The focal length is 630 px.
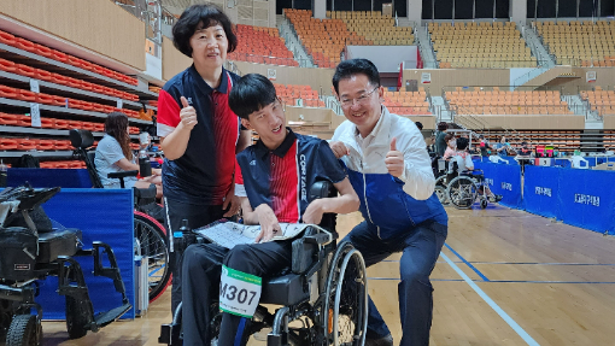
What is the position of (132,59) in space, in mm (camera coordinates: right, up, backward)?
(-2531, 1632, -9220)

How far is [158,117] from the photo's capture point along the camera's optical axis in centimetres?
254

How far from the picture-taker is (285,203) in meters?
2.36

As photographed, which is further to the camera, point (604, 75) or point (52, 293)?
point (604, 75)

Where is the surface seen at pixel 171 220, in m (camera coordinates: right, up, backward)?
(-0.56, -0.20, -2.64)

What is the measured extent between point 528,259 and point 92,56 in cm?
563

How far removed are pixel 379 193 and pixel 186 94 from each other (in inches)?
34.6

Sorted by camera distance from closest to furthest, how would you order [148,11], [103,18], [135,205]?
[135,205], [103,18], [148,11]

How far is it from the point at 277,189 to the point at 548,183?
24.9 ft

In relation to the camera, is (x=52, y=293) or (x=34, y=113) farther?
(x=34, y=113)

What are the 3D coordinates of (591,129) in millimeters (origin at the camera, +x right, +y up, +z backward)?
(9498, 1447, -21222)

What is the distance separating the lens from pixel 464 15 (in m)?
26.7

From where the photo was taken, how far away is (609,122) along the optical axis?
21.1 metres

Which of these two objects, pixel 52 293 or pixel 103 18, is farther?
pixel 103 18

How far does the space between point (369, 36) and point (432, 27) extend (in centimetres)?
272

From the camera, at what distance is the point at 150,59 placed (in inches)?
412

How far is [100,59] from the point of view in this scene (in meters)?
8.28

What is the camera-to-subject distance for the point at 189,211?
2.58 m

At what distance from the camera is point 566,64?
23383 mm

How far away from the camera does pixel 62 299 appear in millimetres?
3401

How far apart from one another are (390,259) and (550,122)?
17245 mm

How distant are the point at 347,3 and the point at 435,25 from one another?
3.94 metres

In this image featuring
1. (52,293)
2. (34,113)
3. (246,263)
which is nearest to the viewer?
(246,263)
